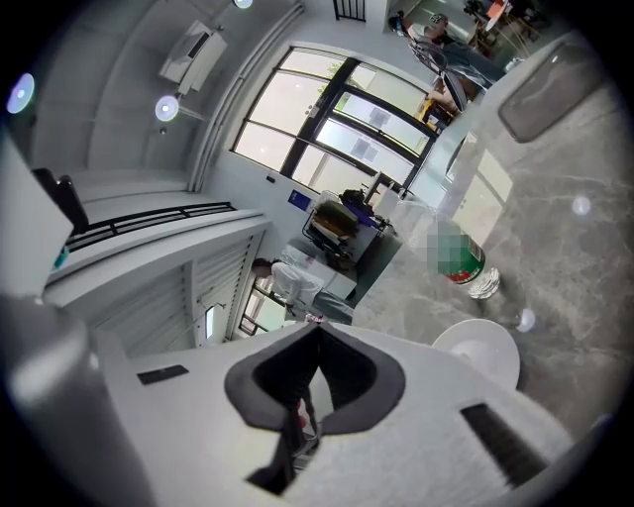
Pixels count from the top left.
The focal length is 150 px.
Would the surface at x=281, y=115 be more than 2 m from the camera in this shot? (yes/no)
yes
Would the surface at x=254, y=188 be more than 6 m from the camera in this shot? (yes/no)
no
Would the surface at x=331, y=268 be more than 7 m from the camera in this shot? (yes/no)
no
Would the surface at x=336, y=218 be more than 4 m from the camera in this shot? (yes/no)
no
Would the surface at x=403, y=177 be more than 4 m from the camera in this shot? (yes/no)
no
